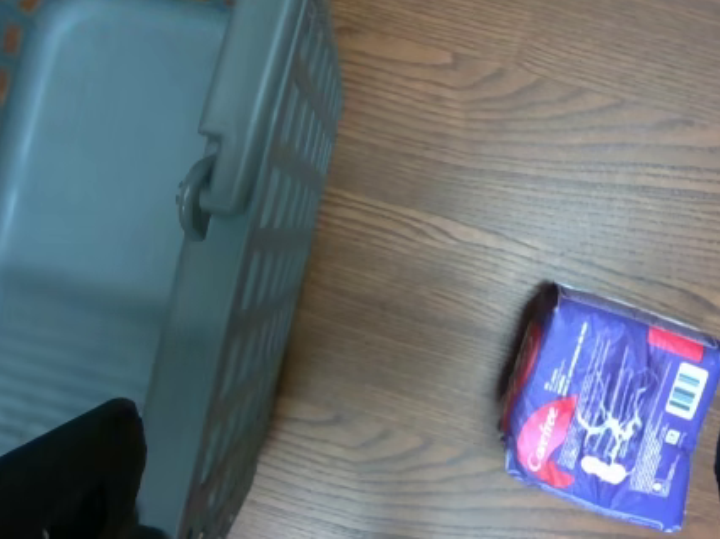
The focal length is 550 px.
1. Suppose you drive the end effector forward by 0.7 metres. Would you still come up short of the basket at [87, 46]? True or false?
False
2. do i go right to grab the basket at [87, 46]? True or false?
False
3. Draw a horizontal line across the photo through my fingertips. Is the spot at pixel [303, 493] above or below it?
The spot at pixel [303, 493] appears below the fingertips in the photo.
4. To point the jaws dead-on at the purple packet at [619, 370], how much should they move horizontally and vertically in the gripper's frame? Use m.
It's 0.126 metres to the right and 0.157 metres down in the gripper's frame.
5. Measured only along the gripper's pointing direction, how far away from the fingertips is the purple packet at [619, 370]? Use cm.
20.4 centimetres forward.
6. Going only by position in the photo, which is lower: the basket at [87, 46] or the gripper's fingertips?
In the photo, the gripper's fingertips appear lower than the basket at [87, 46].
